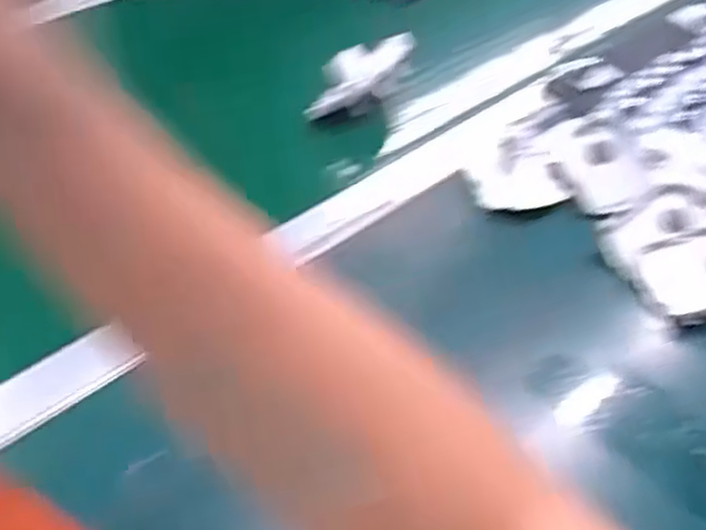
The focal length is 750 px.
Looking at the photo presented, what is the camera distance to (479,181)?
628mm

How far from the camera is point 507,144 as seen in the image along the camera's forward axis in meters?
0.65

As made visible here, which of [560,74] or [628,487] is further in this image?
[560,74]

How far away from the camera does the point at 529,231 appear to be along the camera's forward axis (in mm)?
612

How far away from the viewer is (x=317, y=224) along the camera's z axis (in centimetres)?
62.0

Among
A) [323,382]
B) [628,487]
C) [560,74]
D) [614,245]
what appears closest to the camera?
[323,382]

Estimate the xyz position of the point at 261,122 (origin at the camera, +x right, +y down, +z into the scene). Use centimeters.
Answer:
(-10.0, -15.5, 81.8)

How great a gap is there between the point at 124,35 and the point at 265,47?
0.15 metres

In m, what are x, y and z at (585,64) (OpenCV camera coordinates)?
(0.227, -0.197, 0.753)

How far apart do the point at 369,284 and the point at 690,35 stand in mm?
487

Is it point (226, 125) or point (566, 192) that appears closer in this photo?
point (566, 192)

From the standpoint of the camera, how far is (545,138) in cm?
66.6

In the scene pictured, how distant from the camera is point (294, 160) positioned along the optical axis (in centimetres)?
82.0

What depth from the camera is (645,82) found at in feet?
2.38

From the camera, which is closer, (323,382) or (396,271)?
(323,382)

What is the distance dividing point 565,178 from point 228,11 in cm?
40.8

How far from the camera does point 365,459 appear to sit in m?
0.24

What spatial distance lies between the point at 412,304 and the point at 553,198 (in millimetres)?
145

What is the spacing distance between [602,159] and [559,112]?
11.1 cm

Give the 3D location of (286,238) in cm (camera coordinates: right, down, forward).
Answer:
(-5.4, -2.1, 61.1)

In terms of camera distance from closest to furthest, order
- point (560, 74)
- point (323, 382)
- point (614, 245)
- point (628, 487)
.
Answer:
point (323, 382) → point (628, 487) → point (614, 245) → point (560, 74)

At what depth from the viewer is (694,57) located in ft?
2.48

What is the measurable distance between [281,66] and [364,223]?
29.5 cm
